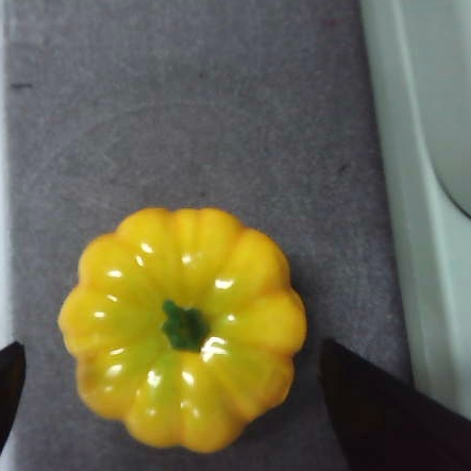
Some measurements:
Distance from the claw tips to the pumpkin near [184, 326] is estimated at 0.011 m.
